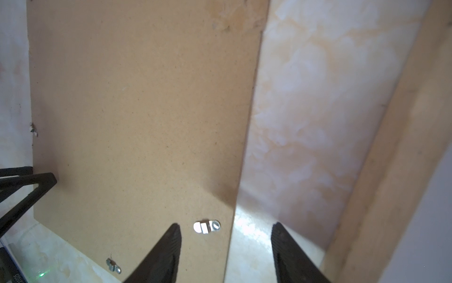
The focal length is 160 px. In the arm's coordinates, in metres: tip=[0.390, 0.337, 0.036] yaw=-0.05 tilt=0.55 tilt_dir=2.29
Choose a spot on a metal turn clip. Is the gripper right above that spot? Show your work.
Metal turn clip: pixel (206, 226)
Going straight down, the gripper lands at: (234, 213)
Gap right in the image ≈ -0.024 m
Gap up in the image ≈ -0.015 m
Image right, in the arm's axes = (cos(yaw), sin(yaw)) = (cos(-0.05), sin(-0.05)) = (0.999, -0.050)
Image up, in the arm's axes = (-sin(yaw), cos(yaw)) = (0.050, 0.999)
Move = gap right · image right + gap up · image up = -0.024 · (0.999, -0.050) + (-0.015) · (0.050, 0.999) = (-0.025, -0.014) m
Goal = tip + move = (0.390, 0.337) + (-0.025, -0.014) = (0.365, 0.323) m
Distance to move = √((-0.025)² + (-0.014)²) = 0.029 m
Lined up (within 0.02 m)? 0.029 ≥ 0.02, so no
